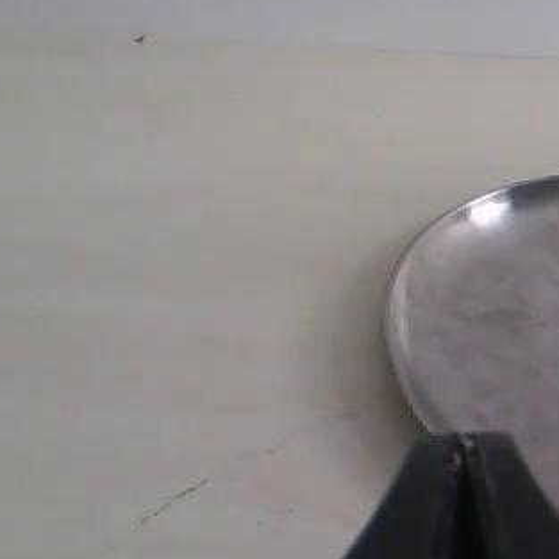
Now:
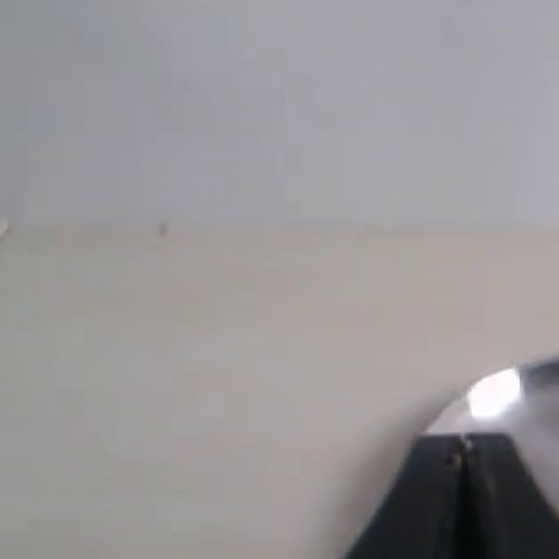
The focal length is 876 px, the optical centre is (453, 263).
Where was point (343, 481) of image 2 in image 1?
[334, 286]
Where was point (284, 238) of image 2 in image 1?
[271, 52]
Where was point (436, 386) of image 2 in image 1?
[428, 202]
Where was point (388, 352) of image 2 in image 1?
[380, 166]
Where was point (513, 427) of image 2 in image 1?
[508, 239]
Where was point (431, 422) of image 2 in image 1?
[422, 234]
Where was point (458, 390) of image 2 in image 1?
[452, 206]
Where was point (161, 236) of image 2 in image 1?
[140, 46]
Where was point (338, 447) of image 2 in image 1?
[328, 254]
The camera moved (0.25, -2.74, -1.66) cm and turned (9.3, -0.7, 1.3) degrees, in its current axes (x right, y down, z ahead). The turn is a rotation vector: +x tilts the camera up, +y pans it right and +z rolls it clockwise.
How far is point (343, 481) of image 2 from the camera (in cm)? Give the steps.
Same point in image 1: (334, 286)
Lens distortion: small
Without the rotation = (334, 286) rotated by (-9.3, 0.7, -1.3) degrees = (345, 433)
Shift in y = 433 - 481 = -48 px
Pixels from centre = 433 - 263 = 170 px
Depth = (focal length * move down - pixels from centre * move ahead) / shift = (876 * (-2.74) - 170 * (-1.66)) / (-48) = (-2400.24 - (-282.2)) / (-48) = -2118.04 / (-48) = 44.1 cm
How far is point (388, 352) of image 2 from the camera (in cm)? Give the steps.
Same point in image 1: (380, 166)
Lens distortion: small
Without the rotation = (380, 166) rotated by (-9.3, 0.7, -1.3) degrees = (391, 310)
Shift in y = 310 - 352 = -42 px
Pixels from centre = 310 - 263 = 47 px
Depth = (focal length * move down - pixels from centre * move ahead) / shift = (876 * (-2.74) - 47 * (-1.66)) / (-42) = (-2400.24 - (-78.02)) / (-42) = -2322.22 / (-42) = 55.3 cm
